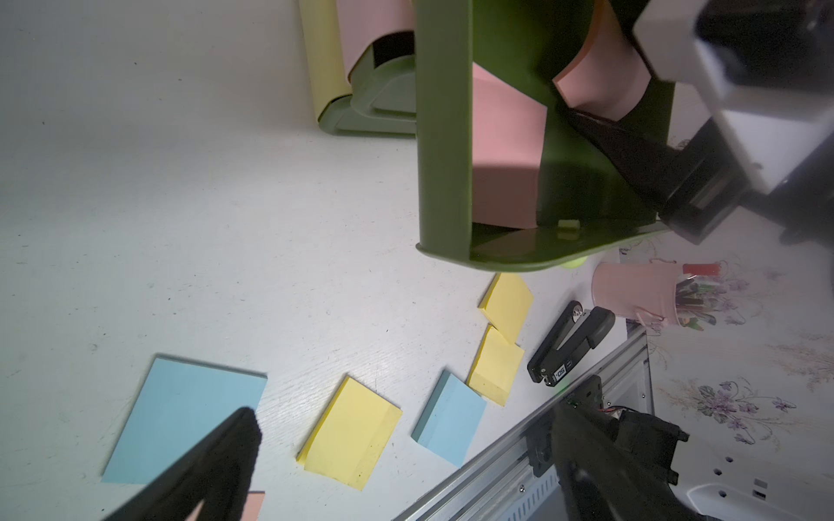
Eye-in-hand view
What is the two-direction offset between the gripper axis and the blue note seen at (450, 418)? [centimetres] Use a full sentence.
It's 4.3 cm right and 21.8 cm down in the gripper's frame.
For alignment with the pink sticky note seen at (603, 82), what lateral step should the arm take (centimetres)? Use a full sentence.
The side offset from the fingertips to the pink sticky note seen at (603, 82) works out to 11.6 cm right.
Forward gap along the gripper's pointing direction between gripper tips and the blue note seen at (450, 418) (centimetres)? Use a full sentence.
The fingertips would draw level with the blue note seen at (450, 418) after a forward move of 15.8 cm.
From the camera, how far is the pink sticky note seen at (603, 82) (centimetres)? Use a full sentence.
In this image, the depth of the pink sticky note seen at (603, 82) is roughly 17.7 cm.
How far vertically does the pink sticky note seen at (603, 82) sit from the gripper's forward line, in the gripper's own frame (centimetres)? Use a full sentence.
In the end effector frame, the vertical misalignment between the approach axis and the pink sticky note seen at (603, 82) is 9.7 cm up.
